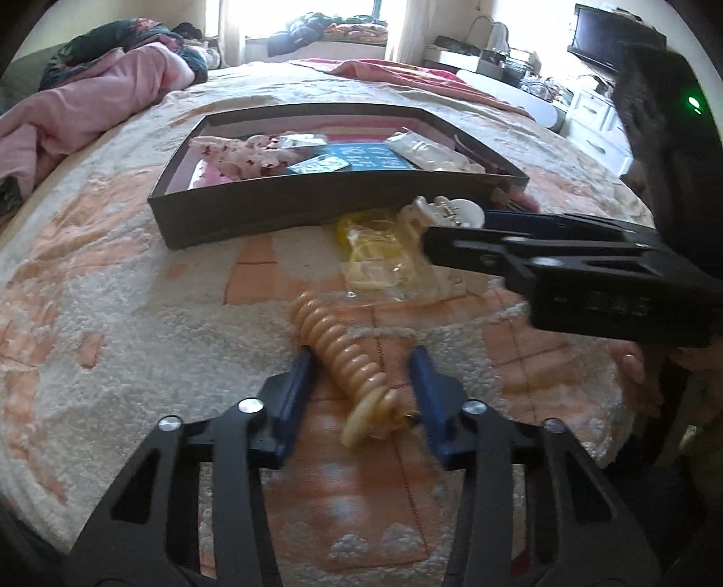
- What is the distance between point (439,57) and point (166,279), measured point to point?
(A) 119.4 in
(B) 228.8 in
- A
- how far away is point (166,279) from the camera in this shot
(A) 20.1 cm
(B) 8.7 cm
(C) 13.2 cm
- C
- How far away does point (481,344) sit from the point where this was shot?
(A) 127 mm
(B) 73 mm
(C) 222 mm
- A
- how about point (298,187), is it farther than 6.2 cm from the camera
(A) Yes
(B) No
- A
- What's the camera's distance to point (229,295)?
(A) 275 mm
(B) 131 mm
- B
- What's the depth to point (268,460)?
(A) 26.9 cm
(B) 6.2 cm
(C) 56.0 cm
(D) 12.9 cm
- B
